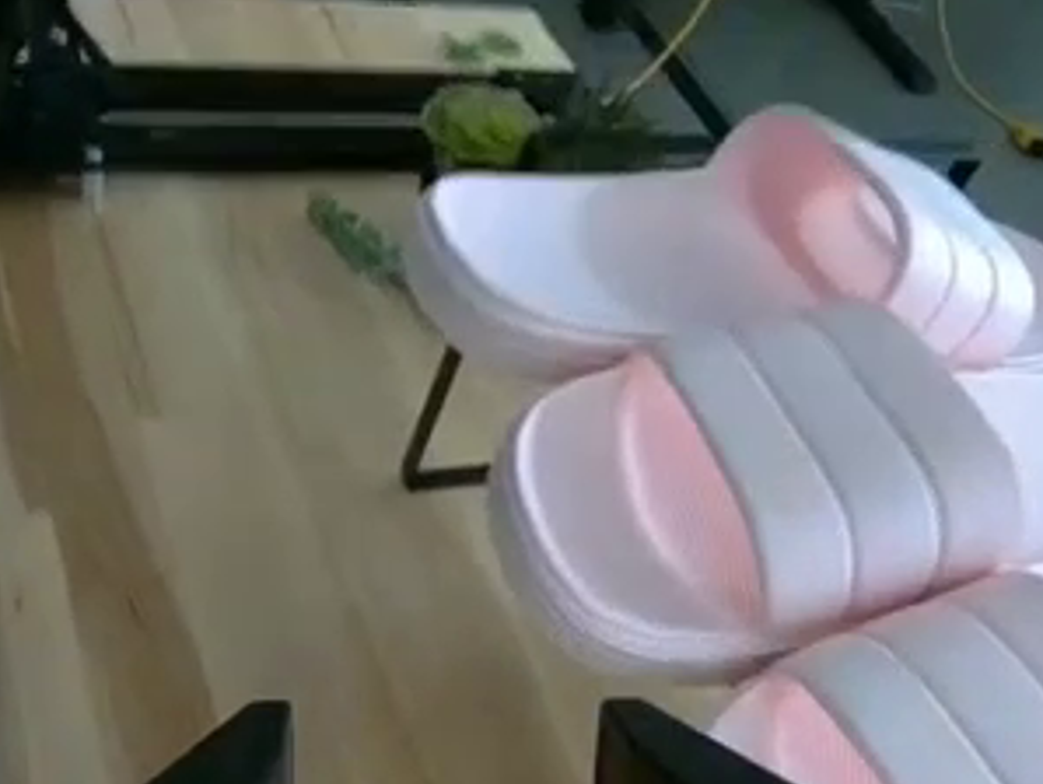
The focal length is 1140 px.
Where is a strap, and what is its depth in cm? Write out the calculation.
Location: (817, 467)
Edges: (639, 517), (986, 418)
Apparent size = √((986 - 639)² + (517 - 418)²) = 361 px
Actual size ≈ 9.1 cm
Distance = focal length × actual size / apparent size = 1140 × 9.1 / 361 = 28.7 cm
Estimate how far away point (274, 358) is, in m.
0.553
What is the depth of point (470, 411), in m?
0.562
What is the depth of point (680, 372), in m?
0.301
